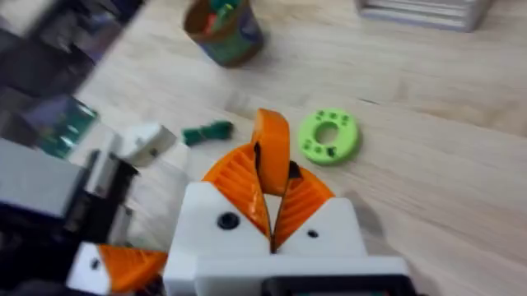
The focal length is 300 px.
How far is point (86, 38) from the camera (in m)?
1.160
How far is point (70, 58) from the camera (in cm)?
151.6
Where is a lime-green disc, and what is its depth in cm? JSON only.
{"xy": [328, 153], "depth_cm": 41.5}
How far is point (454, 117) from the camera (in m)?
0.380
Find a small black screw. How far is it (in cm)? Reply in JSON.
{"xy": [227, 219], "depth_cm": 13.7}
